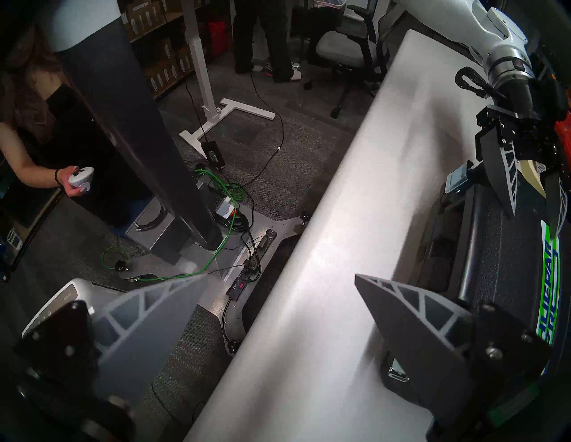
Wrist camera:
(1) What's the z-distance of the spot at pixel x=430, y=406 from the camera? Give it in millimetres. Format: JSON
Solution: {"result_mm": 53}
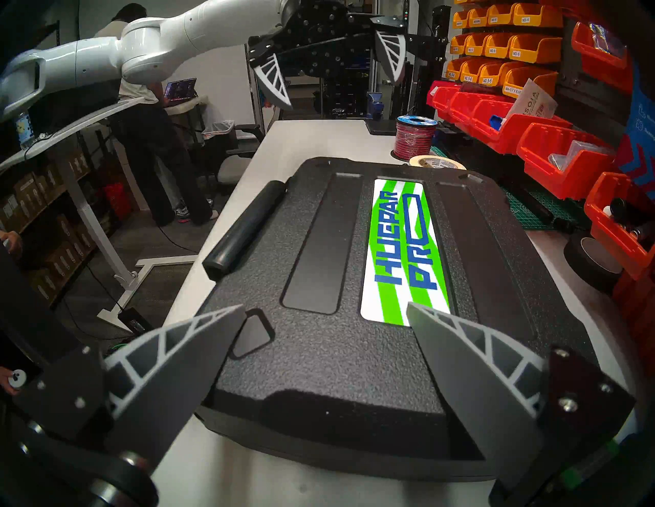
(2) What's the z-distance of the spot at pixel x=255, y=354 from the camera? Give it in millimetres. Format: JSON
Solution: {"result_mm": 97}
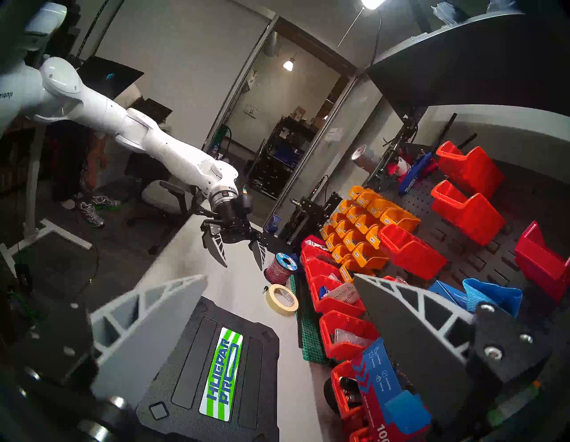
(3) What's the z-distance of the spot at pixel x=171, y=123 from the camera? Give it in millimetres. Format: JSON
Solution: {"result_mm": 2262}
